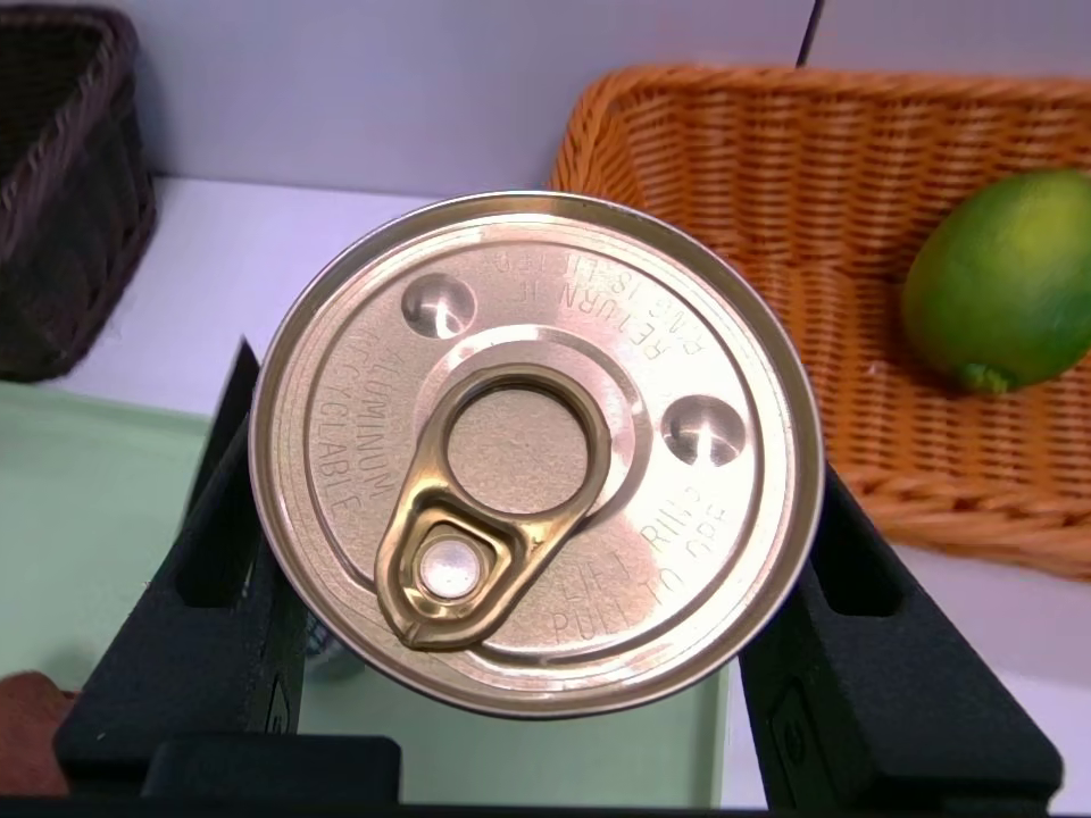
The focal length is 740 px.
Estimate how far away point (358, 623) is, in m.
0.081
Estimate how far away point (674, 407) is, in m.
0.088
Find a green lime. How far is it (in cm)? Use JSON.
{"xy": [1018, 280], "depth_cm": 25.0}
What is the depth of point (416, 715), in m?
0.266
